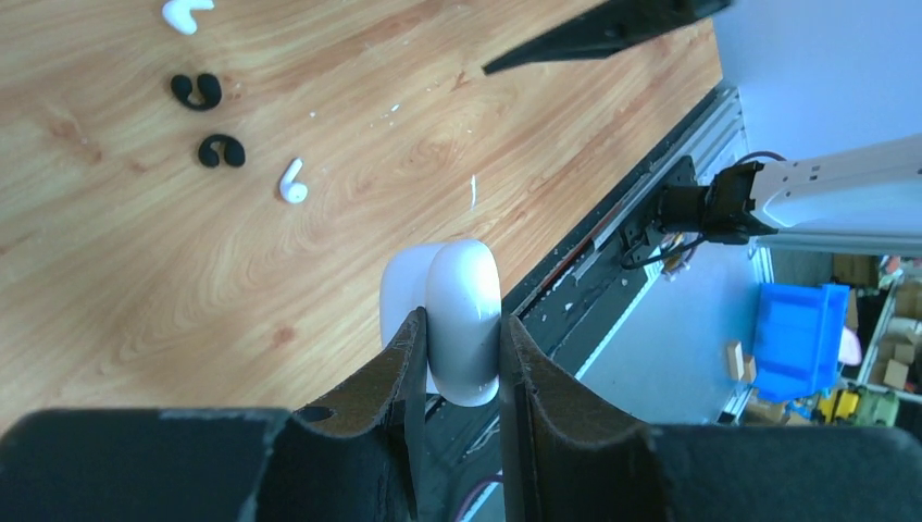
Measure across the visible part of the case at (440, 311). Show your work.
True size ≈ 4.7 cm
Endpoints: (440, 243), (440, 395)
Apparent size = 395 - 243 = 152 px
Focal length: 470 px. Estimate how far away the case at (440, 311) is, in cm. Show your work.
Distance from the camera = focal length × true size / apparent size = 470 × 4.7 / 152 = 14.5 cm
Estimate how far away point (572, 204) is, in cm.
53.9
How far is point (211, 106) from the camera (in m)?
0.294
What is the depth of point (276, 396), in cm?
34.3
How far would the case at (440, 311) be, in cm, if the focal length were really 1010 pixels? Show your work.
Distance from the camera = focal length × true size / apparent size = 1010 × 4.7 / 152 = 31.2 cm
